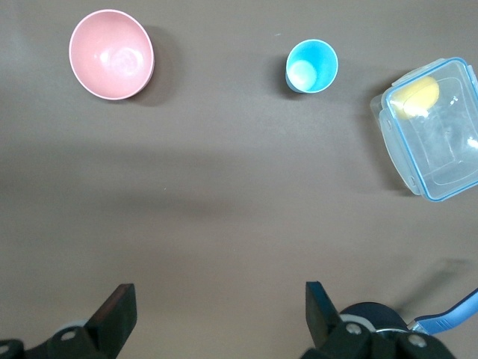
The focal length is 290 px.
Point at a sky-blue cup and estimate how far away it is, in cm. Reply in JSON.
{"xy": [312, 61], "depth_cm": 48.9}
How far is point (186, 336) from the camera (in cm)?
60.3
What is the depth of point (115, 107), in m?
0.517
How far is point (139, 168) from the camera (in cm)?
53.7
